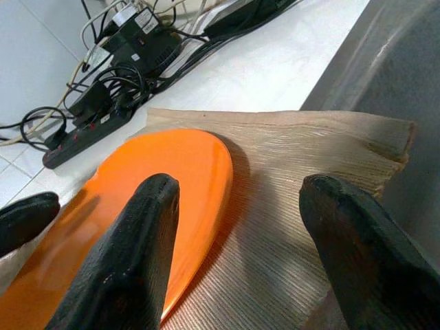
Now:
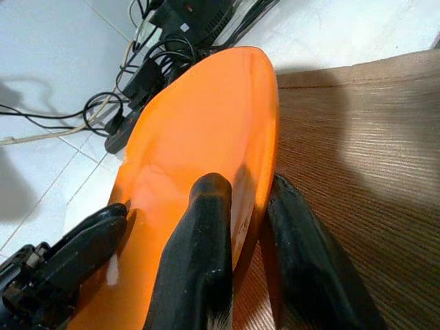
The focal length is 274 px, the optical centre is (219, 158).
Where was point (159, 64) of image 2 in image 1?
[107, 86]
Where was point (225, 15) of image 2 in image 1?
[174, 52]
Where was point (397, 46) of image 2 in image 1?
[282, 102]
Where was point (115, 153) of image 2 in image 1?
[54, 169]
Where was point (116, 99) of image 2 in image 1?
[59, 114]
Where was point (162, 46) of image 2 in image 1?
[112, 71]
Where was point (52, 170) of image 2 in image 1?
out of view
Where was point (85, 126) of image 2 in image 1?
[21, 138]
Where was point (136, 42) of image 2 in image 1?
[86, 63]
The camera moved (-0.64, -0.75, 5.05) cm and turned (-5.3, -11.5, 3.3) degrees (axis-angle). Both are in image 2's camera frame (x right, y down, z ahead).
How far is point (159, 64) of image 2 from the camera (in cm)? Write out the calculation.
In image 1: (107, 86)
Lens distortion: small
Corrected for the turn = (107, 86) rotated by (5.3, 11.5, -3.3) degrees = (161, 68)
Parallax in y = 68 - 64 = 4 px, too small to triangulate
Depth by eye: about 49.6 cm
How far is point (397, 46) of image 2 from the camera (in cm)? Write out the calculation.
In image 1: (282, 102)
Lens distortion: small
Corrected for the turn = (282, 102) rotated by (5.3, 11.5, -3.3) degrees = (342, 64)
Parallax in x = 342 - 397 = -55 px
Pixels from centre = 342 - 219 = 123 px
Depth = (focal length * move right - pixels from centre * move ahead) / parallax = (274 * (-0.64) - 123 * 5.05) / (-55) = (-175.36 - 621.15) / (-55) = -796.51 / (-55) = 14.5 cm
